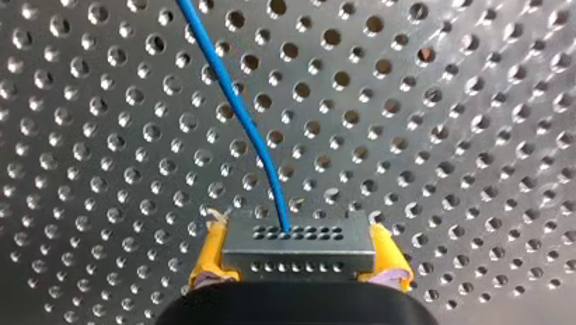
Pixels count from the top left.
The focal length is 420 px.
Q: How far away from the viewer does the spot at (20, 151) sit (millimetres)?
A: roughly 226 millimetres
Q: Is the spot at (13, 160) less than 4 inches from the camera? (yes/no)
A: no
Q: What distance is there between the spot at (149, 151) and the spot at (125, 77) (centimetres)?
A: roughly 3.9 centimetres
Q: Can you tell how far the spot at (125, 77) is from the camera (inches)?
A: roughly 8.2 inches
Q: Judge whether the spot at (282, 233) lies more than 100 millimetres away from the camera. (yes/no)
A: yes
